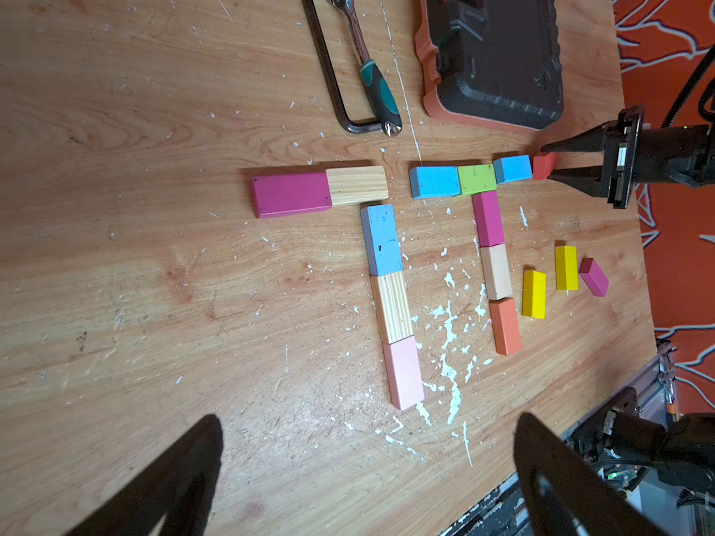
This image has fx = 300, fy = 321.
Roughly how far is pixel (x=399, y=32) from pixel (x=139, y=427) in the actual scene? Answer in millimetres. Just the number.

394

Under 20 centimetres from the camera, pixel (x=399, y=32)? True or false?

False.

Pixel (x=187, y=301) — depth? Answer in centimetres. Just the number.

21.7

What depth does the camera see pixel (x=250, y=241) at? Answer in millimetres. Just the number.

237

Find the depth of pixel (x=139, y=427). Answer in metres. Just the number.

0.203

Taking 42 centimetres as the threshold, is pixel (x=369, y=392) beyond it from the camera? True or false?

False.

